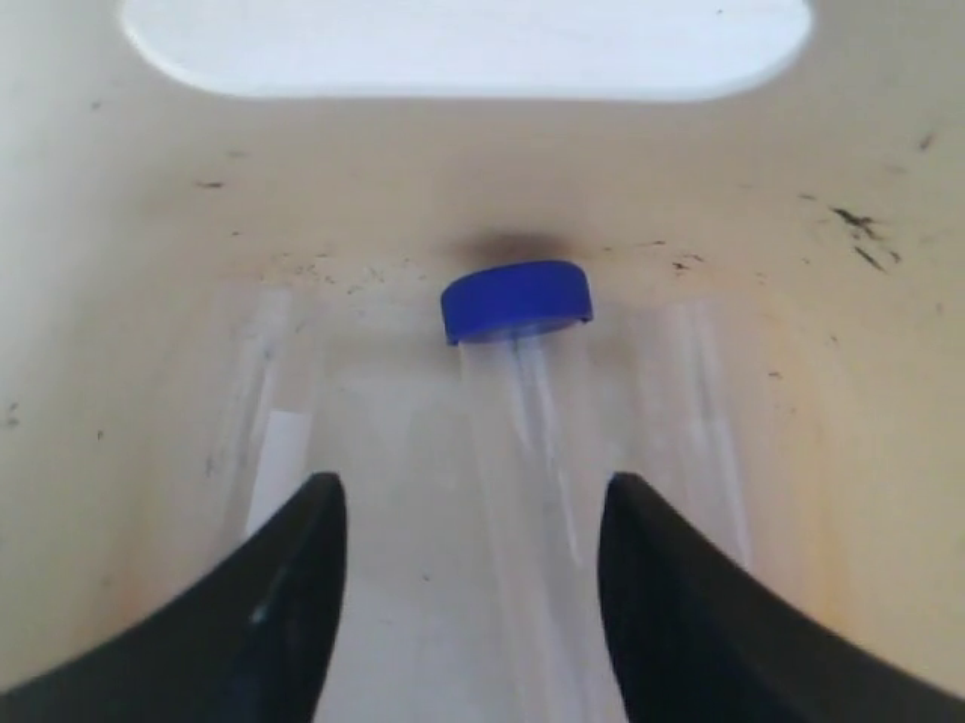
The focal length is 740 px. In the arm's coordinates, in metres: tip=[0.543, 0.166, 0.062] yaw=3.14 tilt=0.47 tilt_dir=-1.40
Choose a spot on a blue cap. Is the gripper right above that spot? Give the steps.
Blue cap: pixel (513, 300)
Spot straight below the gripper: (495, 482)
Error right in the picture: about 0.005 m
Error up in the picture: about 0.043 m
Picture right, in the arm's axes = (cos(yaw), sin(yaw)) = (cos(3.14), sin(3.14)) = (-1.000, 0.002)
Picture up, in the arm's axes = (-sin(yaw), cos(yaw)) = (-0.002, -1.000)
Move = error right * picture right + error up * picture up = 0.005 * (-1.000, 0.002) + 0.043 * (-0.002, -1.000) = (-0.005, -0.043) m
Goal = tip + move = (0.543, 0.166) + (-0.005, -0.043) = (0.538, 0.123) m
Distance to move = sqrt((-0.005)^2 + (-0.043)^2) = 0.043 m
Lined up (within 0.02 m)? 0.043 >= 0.02, so no
